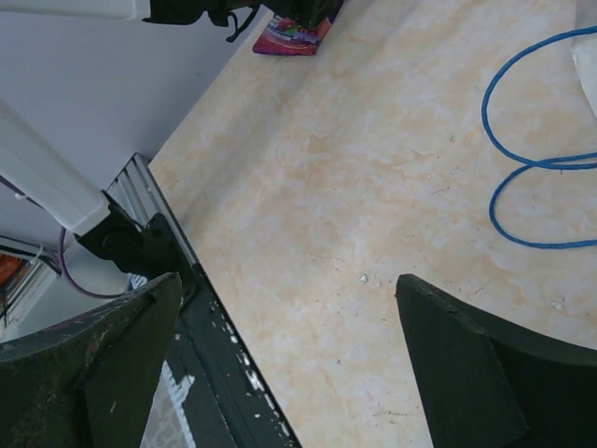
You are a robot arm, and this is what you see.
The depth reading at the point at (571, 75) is 34 centimeters.
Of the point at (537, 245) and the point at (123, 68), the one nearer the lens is the point at (537, 245).
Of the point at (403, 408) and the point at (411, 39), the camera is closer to the point at (403, 408).
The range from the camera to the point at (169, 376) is 50 centimeters.
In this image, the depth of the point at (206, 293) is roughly 52 centimeters.
